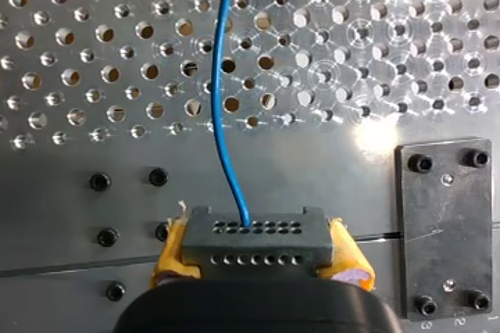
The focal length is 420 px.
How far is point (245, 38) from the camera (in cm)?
21.6
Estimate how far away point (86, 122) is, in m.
0.218
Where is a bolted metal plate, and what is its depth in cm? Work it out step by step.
Position in the image: (446, 193)
Opposite edges: (403, 232), (491, 227)
Apparent span = sqrt((491 - 403)^2 + (232 - 227)^2) = 88 px
Actual span: about 4.8 cm
Distance from the camera = focal length * actual span / apparent span = 420 * 4.8 / 88 = 22.9 cm
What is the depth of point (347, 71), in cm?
22.1
